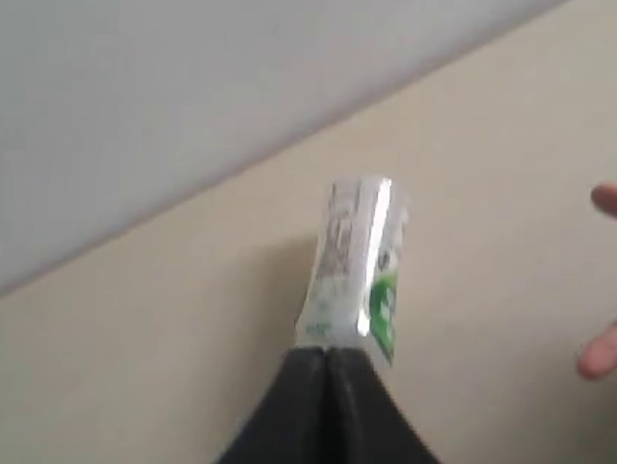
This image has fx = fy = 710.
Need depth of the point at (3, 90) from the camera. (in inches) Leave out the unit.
17.9

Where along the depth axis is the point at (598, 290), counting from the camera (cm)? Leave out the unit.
47.7

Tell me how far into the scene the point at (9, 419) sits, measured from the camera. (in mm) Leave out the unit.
492

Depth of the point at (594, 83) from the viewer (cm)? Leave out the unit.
59.8

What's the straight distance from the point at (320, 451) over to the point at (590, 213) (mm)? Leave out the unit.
471

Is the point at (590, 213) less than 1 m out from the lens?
Yes.

